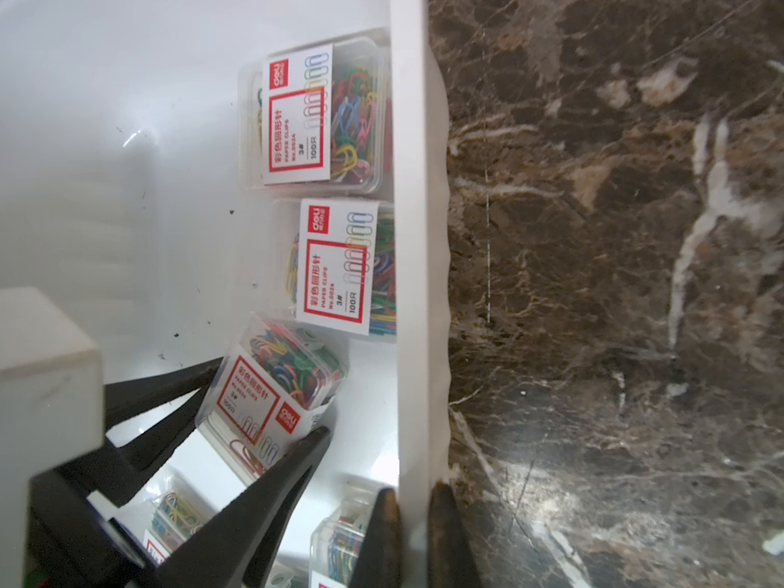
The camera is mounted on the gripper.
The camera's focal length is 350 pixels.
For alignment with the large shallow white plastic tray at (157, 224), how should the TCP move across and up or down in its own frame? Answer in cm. Aligning the claw with the large shallow white plastic tray at (157, 224) in the tool frame takes 15.9 cm to the left and 3.6 cm up.
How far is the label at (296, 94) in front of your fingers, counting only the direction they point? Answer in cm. The fingertips would come level with the label at (296, 94) after a forward move of 9.7 cm.
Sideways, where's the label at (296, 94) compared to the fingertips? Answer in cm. The lateral move that lines the hand up with the label at (296, 94) is 4.8 cm to the left.
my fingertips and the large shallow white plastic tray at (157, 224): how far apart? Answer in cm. Measured at the fingertips, my distance to the large shallow white plastic tray at (157, 224) is 22.1 cm.
